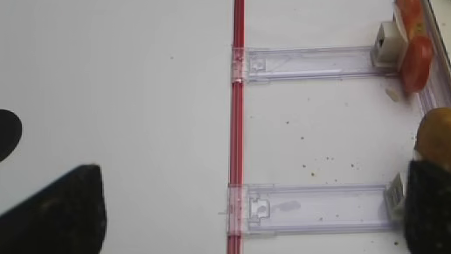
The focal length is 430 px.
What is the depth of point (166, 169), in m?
0.357
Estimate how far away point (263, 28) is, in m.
0.435
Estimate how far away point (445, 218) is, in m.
0.099
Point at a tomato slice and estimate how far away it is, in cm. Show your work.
Pixel: (415, 66)
Opposite edges: (407, 92), (426, 36)
Size in pixels = sqrt((426 - 407)^2 + (92 - 36)^2) = 59 px
Physical size: about 4.8 cm
Depth = focal length * physical size / size in pixels = 430 * 4.8 / 59 = 35.0 cm
